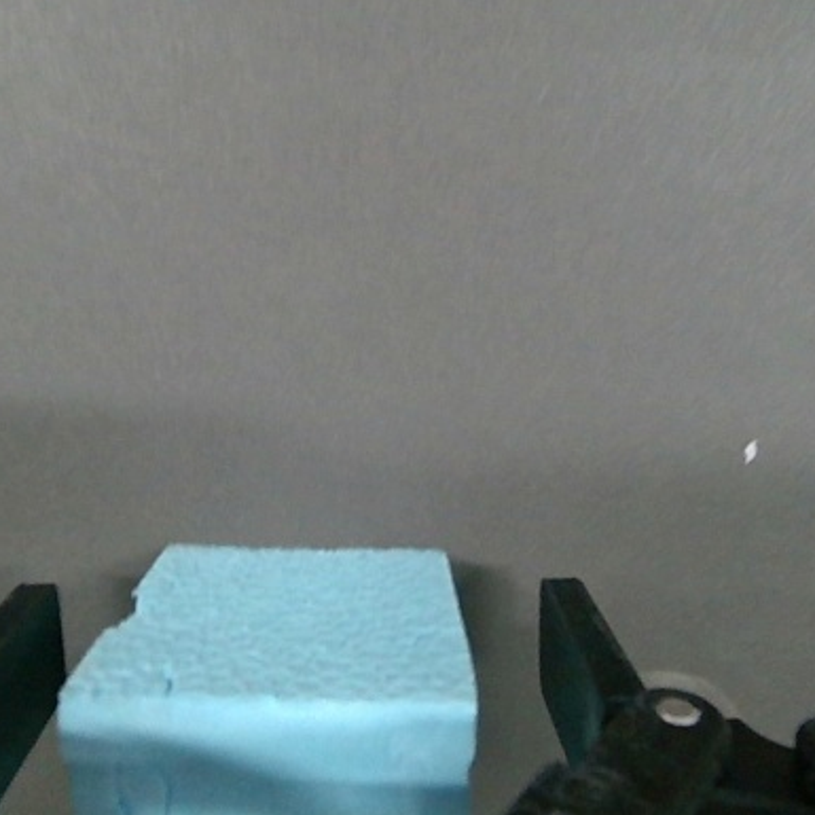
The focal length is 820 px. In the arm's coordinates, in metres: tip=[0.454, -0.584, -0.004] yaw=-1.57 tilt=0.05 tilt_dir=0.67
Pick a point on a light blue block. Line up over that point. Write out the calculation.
Light blue block: at (286, 663)
Where the gripper would land: (304, 634)
Gap right in the image ~ 0.001 m
Gap up in the image ~ 0.013 m (measured parallel to the ground, though from here the point appears below the landing spot)
Image right, in the arm's axes = (cos(yaw), sin(yaw)) = (cos(-1.57), sin(-1.57)) = (0.001, -1.000)
Image up, in the arm's axes = (-sin(yaw), cos(yaw)) = (1.000, 0.001)
Move = gap right * image right + gap up * image up = 0.001 * (0.001, -1.000) + 0.013 * (1.000, 0.001) = (0.013, -0.001) m
Target = tip + move = (0.454, -0.584) + (0.013, -0.001) = (0.467, -0.585) m
Distance to move = sqrt(0.013**2 + (-0.001)**2) = 0.013 m
Lined up to begin with (within 0.02 m)? 0.013 < 0.02, so yes
